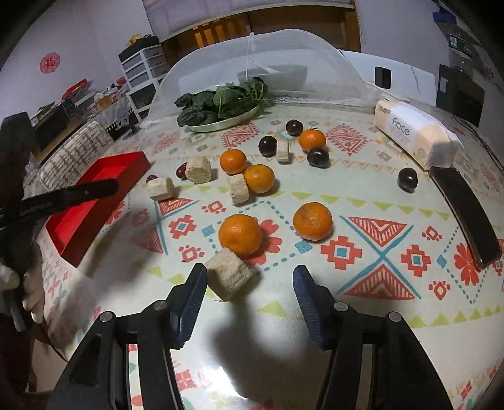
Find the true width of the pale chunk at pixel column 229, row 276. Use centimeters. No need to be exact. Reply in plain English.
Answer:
The breadth of the pale chunk at pixel column 229, row 276 is about 3cm.
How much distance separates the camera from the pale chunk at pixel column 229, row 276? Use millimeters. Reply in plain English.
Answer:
The pale chunk at pixel column 229, row 276 has a depth from the camera of 130mm.
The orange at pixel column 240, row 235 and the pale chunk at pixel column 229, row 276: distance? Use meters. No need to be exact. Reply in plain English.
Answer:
The 3D distance between the orange at pixel column 240, row 235 and the pale chunk at pixel column 229, row 276 comes to 0.03m.
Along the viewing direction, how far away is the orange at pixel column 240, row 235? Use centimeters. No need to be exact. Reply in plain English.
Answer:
The orange at pixel column 240, row 235 lies at roughly 15cm from the camera.
